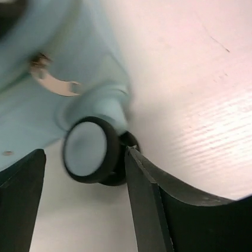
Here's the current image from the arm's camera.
Seen from the wrist camera, the black-and-white caster wheel at (87, 150) is offset from the fingertips by 0.1 centimeters to the right.
Moving straight along its axis, the tool tip reaches the level of the black-and-white caster wheel at (87, 150) after 2.1 centimeters.
